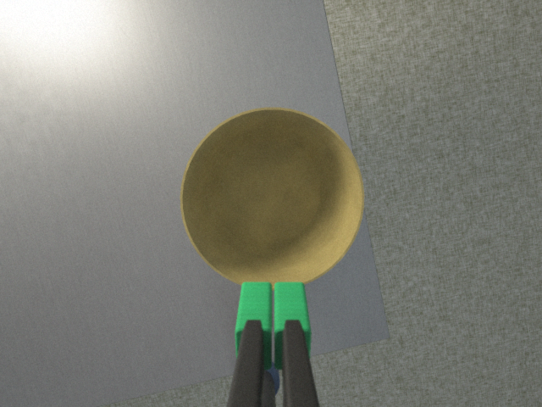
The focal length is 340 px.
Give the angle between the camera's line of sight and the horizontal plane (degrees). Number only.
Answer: 83
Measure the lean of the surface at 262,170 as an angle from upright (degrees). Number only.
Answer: 90
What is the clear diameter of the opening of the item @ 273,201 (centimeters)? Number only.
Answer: 24.8
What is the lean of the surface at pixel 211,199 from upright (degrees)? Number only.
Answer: 23
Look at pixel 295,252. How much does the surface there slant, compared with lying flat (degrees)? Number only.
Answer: 71
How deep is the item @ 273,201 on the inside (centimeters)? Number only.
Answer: 14.7
